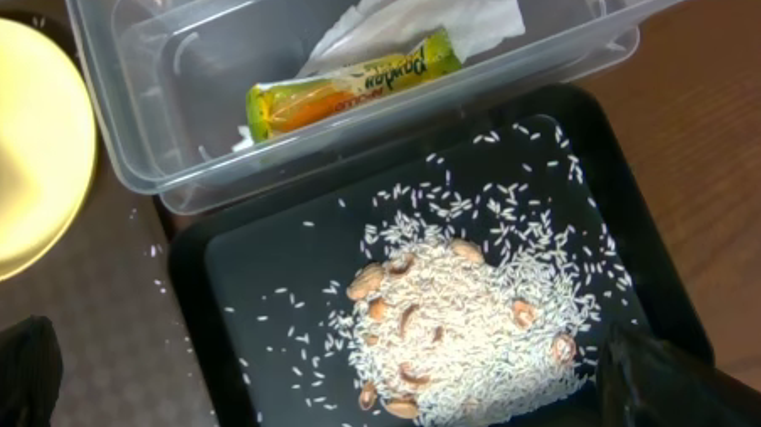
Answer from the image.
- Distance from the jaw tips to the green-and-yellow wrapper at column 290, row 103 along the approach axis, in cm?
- roughly 24.3 cm
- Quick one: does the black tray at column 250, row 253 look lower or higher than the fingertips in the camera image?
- higher
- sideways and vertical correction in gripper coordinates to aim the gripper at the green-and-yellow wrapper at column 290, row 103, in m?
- 0.021 m to the left and 0.030 m down
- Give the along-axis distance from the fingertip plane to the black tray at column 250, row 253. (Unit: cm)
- roughly 22.9 cm
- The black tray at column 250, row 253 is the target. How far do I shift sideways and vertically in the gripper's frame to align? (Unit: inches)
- 1.9 in to the left and 5.0 in down
